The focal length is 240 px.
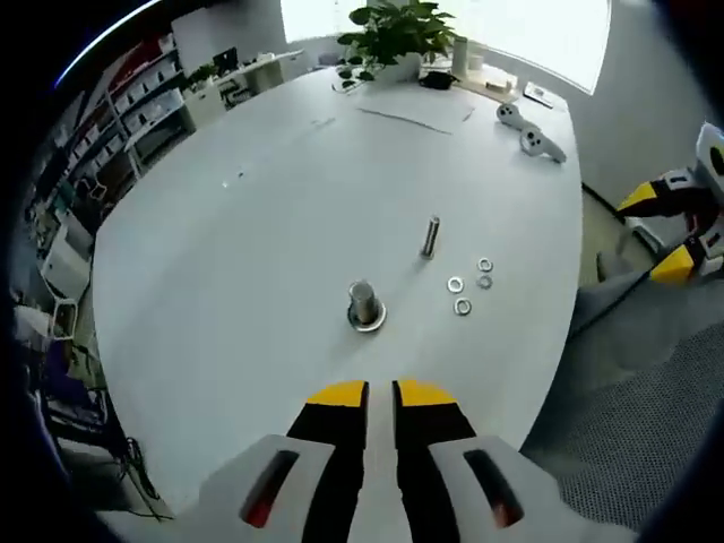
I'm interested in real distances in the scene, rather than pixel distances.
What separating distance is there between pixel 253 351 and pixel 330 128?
471mm

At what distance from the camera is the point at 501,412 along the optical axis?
0.622ft

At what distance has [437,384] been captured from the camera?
210 millimetres

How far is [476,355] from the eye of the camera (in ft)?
0.72

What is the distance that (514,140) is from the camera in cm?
44.3

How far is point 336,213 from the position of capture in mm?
319

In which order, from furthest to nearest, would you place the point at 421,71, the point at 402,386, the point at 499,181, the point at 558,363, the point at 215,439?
the point at 421,71 > the point at 499,181 > the point at 558,363 > the point at 215,439 > the point at 402,386

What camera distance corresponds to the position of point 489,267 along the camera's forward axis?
0.27m

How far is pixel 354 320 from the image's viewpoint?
0.23 meters

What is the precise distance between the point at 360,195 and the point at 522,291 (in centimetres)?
25.6

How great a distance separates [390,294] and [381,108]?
516 mm

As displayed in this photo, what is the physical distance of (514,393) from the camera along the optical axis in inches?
7.80

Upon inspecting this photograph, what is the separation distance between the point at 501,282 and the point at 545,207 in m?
0.20

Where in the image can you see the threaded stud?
(430,236)

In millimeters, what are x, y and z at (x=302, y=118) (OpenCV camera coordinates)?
(-193, -408, 502)

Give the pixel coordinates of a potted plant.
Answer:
[393, 35]

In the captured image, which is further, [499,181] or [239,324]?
[499,181]

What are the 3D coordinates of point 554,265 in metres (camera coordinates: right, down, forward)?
(0.251, -0.015, 0.271)

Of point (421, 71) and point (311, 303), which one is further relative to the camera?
point (421, 71)

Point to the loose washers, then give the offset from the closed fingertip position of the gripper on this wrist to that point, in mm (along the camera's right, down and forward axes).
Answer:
[455,285], offset (91, -39, 136)
